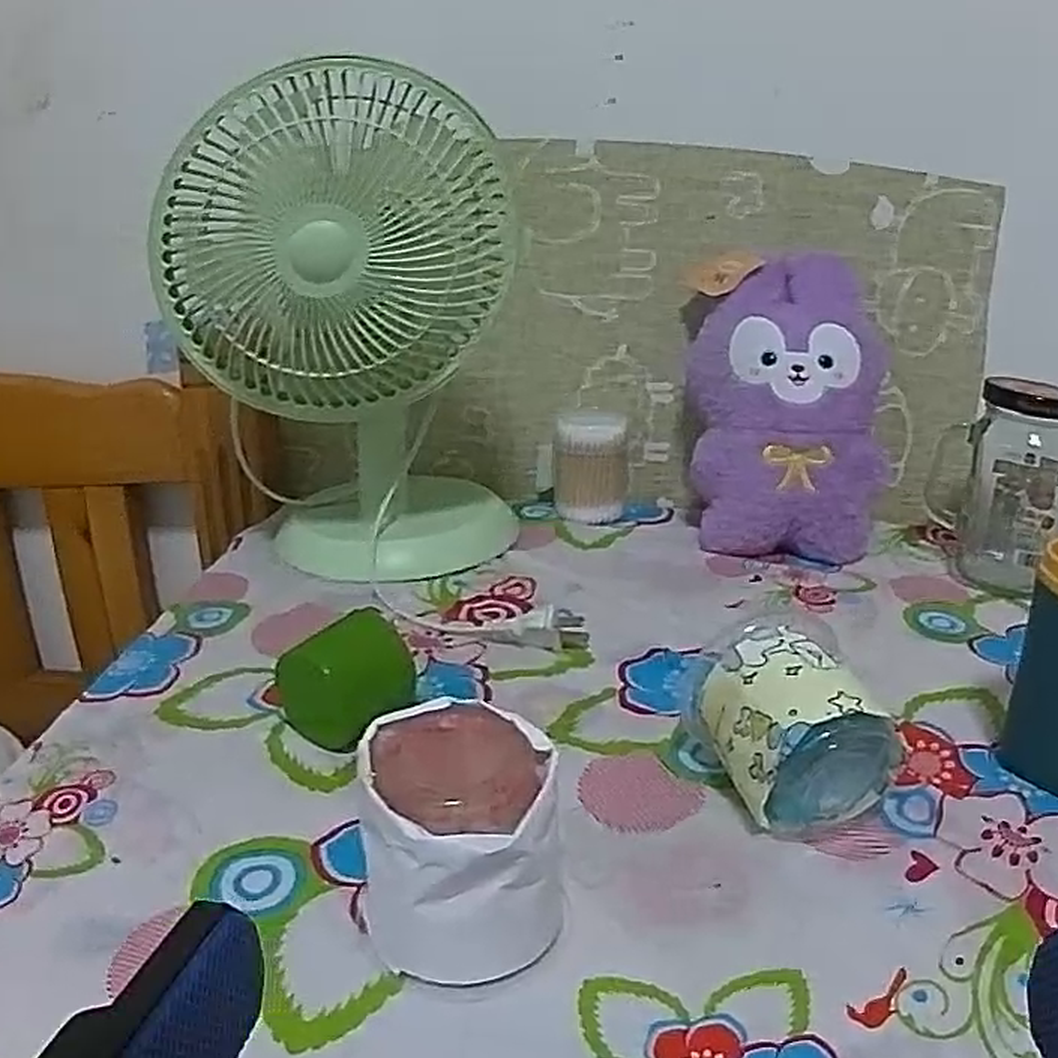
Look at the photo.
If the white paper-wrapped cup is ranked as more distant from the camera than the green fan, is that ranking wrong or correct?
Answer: wrong
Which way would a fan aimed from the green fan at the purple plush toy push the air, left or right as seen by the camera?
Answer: right
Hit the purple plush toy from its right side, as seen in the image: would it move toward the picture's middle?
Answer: yes
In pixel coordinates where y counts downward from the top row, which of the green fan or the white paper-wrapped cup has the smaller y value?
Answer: the green fan
